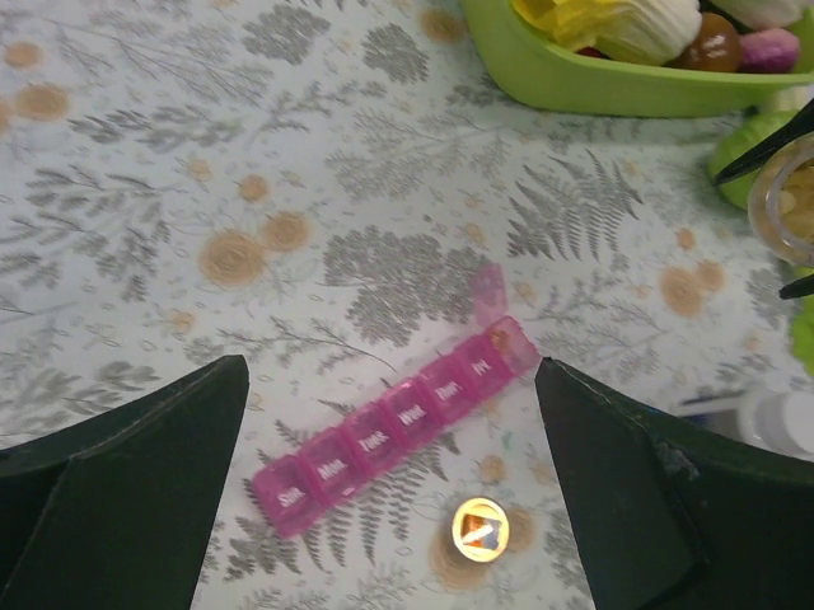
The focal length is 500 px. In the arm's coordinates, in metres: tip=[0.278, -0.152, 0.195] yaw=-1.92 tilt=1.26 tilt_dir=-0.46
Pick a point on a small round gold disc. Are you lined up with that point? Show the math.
Small round gold disc: pixel (478, 521)
Going straight down, the gripper lands at: (305, 434)
Gap right in the picture: about 0.108 m
Gap up in the picture: about -0.050 m
Picture right, in the arm's axes = (cos(yaw), sin(yaw)) = (cos(-1.92), sin(-1.92)) = (-0.342, -0.940)
Picture up, in the arm's axes = (-sin(yaw), cos(yaw)) = (0.940, -0.342)
Move = gap right * picture right + gap up * picture up = 0.108 * (-0.342, -0.940) + (-0.050) * (0.940, -0.342) = (-0.084, -0.084) m
Target = tip + move = (0.278, -0.152) + (-0.084, -0.084) = (0.194, -0.236) m
Distance to move = sqrt((-0.084)^2 + (-0.084)^2) = 0.119 m
Lined up (within 0.02 m)? 0.119 >= 0.02, so no
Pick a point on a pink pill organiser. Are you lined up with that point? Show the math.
Pink pill organiser: pixel (337, 463)
Going straight down, the gripper lands at: (305, 434)
Gap right in the picture: about 0.016 m
Gap up in the picture: about -0.019 m
Picture right, in the arm's axes = (cos(yaw), sin(yaw)) = (cos(-1.92), sin(-1.92)) = (-0.342, -0.940)
Picture up, in the arm's axes = (-sin(yaw), cos(yaw)) = (0.940, -0.342)
Move = gap right * picture right + gap up * picture up = 0.016 * (-0.342, -0.940) + (-0.019) * (0.940, -0.342) = (-0.023, -0.009) m
Target = tip + move = (0.278, -0.152) + (-0.023, -0.009) = (0.255, -0.161) m
Distance to move = sqrt((-0.023)^2 + (-0.009)^2) = 0.025 m
Lined up (within 0.02 m)? 0.025 >= 0.02, so no
